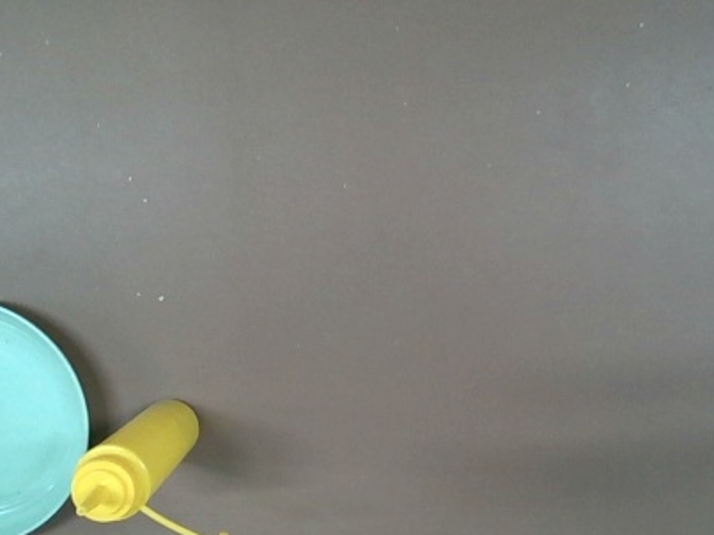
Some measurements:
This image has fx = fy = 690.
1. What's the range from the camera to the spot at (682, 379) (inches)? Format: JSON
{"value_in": 21.5}
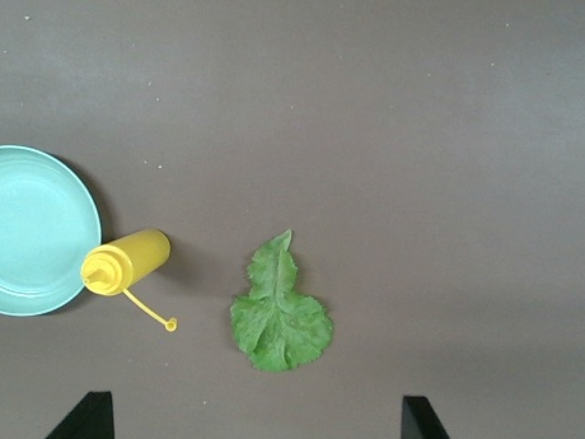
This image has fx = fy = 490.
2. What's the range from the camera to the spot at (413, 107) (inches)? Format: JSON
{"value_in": 22.3}
